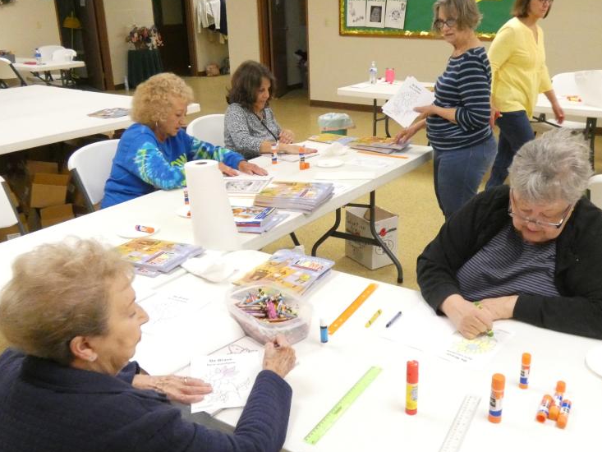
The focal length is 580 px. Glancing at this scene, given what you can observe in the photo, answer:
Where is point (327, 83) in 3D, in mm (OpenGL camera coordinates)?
(369, 1978, -8037)

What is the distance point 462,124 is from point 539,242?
1222 mm

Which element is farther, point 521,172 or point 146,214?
point 146,214

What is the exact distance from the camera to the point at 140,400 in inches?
39.4

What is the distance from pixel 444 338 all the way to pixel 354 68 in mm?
6708

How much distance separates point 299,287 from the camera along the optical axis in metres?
1.68

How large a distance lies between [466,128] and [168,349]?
184 centimetres

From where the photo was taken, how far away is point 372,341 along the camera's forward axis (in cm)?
146

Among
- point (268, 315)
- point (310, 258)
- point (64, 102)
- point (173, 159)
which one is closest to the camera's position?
point (268, 315)

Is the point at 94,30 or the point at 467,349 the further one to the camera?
the point at 94,30

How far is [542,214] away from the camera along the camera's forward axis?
1.51m

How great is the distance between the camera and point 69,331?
0.99m

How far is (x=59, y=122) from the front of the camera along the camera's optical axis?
12.9 ft

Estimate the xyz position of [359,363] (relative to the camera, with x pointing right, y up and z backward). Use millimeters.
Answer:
(139, -326, -1369)

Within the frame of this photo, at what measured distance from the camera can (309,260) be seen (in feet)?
6.04

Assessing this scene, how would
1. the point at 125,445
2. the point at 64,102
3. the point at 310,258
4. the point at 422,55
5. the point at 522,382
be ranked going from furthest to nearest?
the point at 422,55, the point at 64,102, the point at 310,258, the point at 522,382, the point at 125,445

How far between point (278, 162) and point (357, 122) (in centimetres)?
437

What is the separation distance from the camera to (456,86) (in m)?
2.69

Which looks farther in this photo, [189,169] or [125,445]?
[189,169]

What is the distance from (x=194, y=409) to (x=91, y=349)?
0.30 meters

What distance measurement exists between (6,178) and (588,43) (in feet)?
18.5

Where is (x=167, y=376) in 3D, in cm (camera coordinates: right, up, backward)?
(-30, -34, -133)

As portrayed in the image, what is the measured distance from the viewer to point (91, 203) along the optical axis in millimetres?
2741
